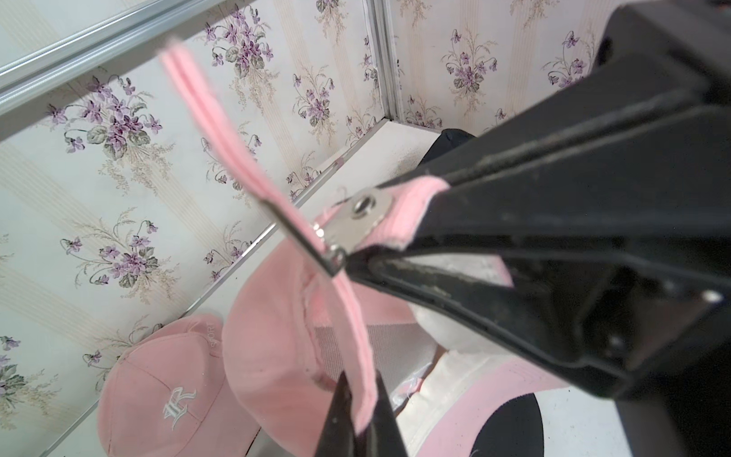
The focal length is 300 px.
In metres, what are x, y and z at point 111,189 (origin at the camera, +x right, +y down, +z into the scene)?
(-0.377, -0.055, 0.441)

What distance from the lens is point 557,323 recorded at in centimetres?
7.8

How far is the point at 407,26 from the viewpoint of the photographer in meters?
0.67

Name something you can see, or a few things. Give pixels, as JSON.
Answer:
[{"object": "buckle", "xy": [346, 227]}, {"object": "pink strap", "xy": [216, 124]}]

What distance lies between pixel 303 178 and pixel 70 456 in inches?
22.66

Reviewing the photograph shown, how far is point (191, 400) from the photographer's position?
0.40 m

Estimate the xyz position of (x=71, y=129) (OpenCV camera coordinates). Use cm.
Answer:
(-38.5, -12.1, 38.5)

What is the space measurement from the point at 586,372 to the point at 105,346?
663 mm

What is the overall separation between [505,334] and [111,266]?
1.936 ft

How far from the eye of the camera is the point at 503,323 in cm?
7.8

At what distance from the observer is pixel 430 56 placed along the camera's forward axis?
69.2 cm

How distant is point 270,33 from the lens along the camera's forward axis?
0.54 metres

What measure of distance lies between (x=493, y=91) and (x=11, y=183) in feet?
2.64

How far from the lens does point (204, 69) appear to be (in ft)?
1.57

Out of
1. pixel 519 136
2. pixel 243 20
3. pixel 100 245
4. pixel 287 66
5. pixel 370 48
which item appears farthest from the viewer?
pixel 370 48

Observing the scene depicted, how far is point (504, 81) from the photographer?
629 mm

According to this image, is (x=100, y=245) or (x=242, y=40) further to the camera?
(x=242, y=40)

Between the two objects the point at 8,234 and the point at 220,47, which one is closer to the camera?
the point at 8,234
